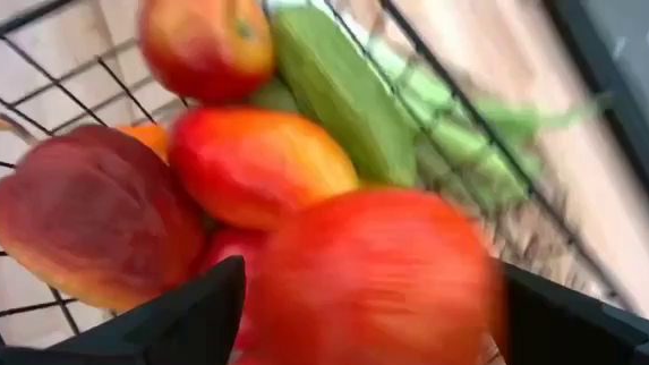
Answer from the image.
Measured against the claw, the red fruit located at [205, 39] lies left.
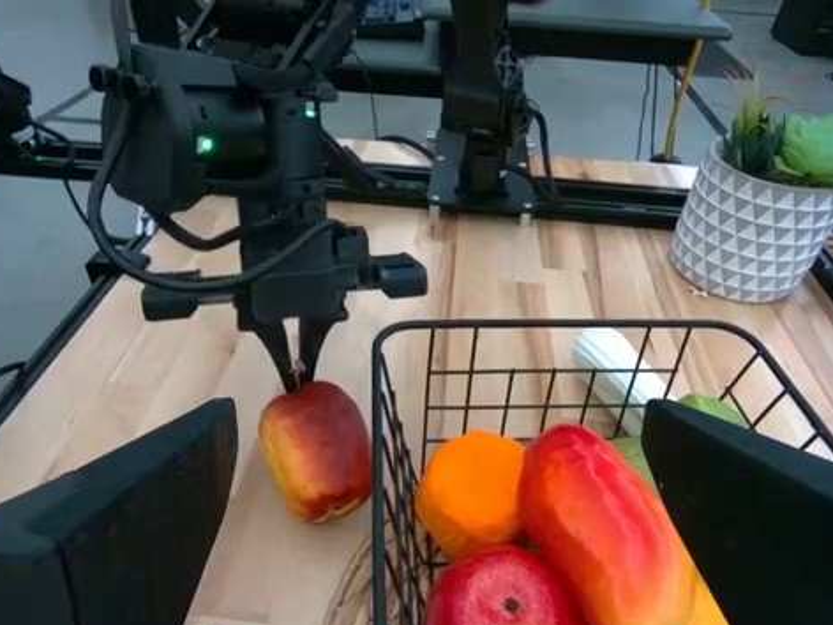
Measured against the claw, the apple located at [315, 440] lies left.
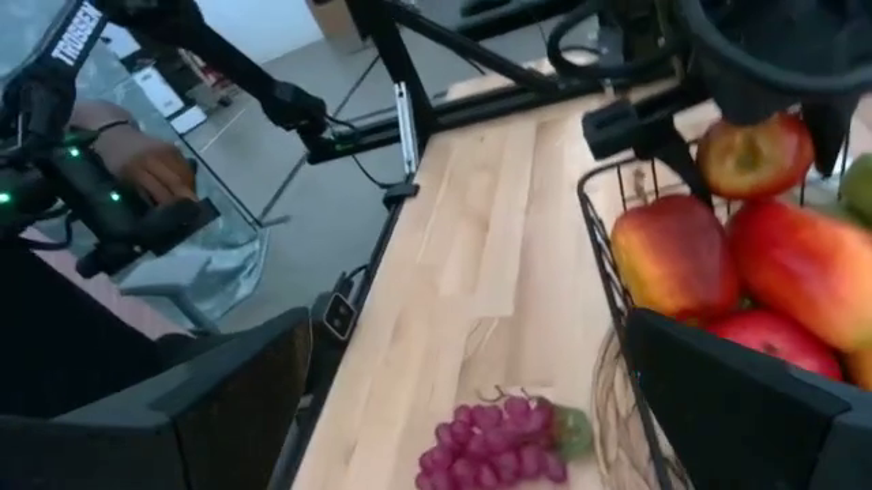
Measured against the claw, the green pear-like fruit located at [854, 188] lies right.
